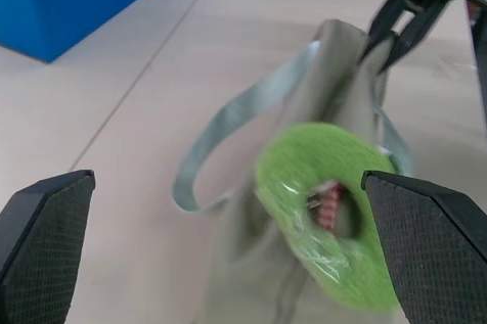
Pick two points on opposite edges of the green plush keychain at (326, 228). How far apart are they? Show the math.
Real size ≈ 6.9 cm
Edge pixels: (323, 124), (328, 294)
Size in the image = √((328 − 323)² + (294 − 124)²) = 170 px
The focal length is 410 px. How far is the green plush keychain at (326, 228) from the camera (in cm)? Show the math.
Depth = focal length × real size / size in the image = 410 × 6.9 / 170 = 16.6 cm
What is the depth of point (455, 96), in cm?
46.6
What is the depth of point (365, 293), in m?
0.154
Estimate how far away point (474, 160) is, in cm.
39.8
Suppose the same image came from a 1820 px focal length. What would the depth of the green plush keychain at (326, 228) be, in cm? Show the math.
Depth = focal length × real size / size in the image = 1820 × 6.9 / 170 = 73.9 cm
